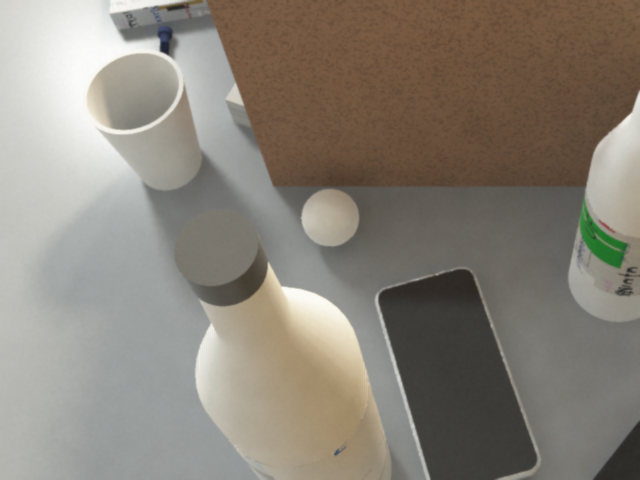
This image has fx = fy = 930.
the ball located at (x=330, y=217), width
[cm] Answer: 3.8 cm or so.
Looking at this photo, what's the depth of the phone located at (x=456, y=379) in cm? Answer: About 59.1 cm from the camera.
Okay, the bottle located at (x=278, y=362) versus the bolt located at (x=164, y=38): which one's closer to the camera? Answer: Going with the bottle.
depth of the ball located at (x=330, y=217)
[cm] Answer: 62.6 cm, roughly.
